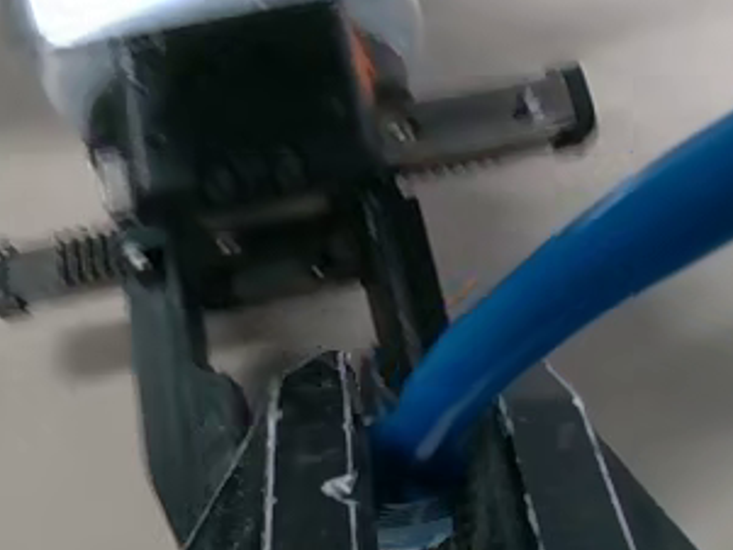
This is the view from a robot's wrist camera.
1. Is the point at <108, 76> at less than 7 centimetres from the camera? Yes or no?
No.
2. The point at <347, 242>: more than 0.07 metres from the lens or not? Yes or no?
Yes.
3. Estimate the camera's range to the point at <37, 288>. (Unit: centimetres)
16.3 centimetres.
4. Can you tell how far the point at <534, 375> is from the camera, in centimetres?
8.4 centimetres.
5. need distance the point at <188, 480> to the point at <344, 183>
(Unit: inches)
1.8 inches.
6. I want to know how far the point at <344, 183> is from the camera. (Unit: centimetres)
13.2 centimetres.
